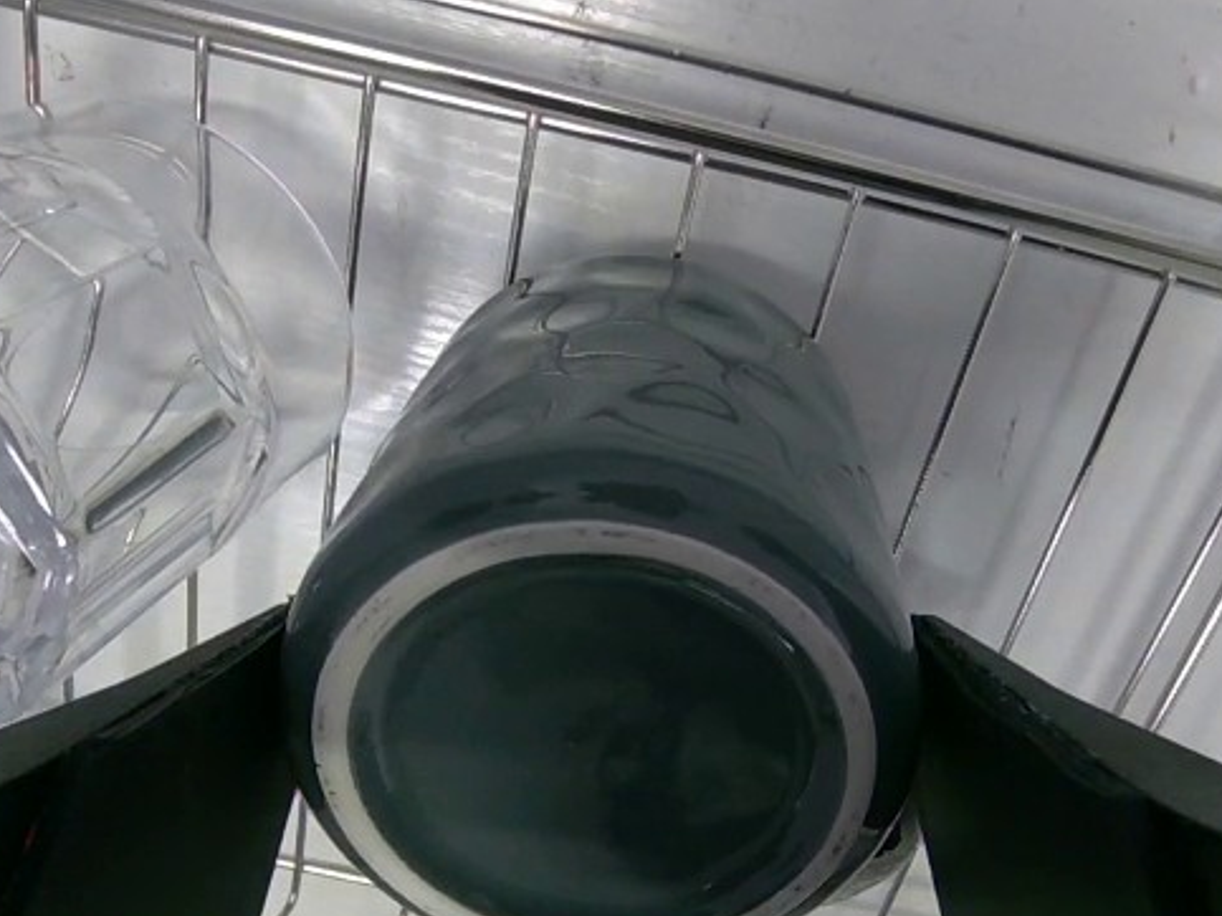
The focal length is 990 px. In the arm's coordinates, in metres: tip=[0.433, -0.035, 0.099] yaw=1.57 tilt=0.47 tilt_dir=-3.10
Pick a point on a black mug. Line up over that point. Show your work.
Black mug: pixel (603, 646)
Spot straight below the gripper: (607, 630)
Gap right in the image: about 0.002 m
Gap up in the image: about 0.017 m
Image right, in the arm's axes = (cos(yaw), sin(yaw)) = (cos(1.57), sin(1.57)) = (0.001, 1.000)
Image up, in the arm's axes = (-sin(yaw), cos(yaw)) = (-1.000, 0.001)
Move = gap right * image right + gap up * image up = 0.002 * (0.001, 1.000) + 0.017 * (-1.000, 0.001) = (-0.017, 0.002) m
Target = tip + move = (0.433, -0.035) + (-0.017, 0.002) = (0.416, -0.033) m
Length of the move = sqrt((-0.017)^2 + 0.002^2) = 0.017 m
Already lined up (within 0.02 m)? 0.017 < 0.02, so yes
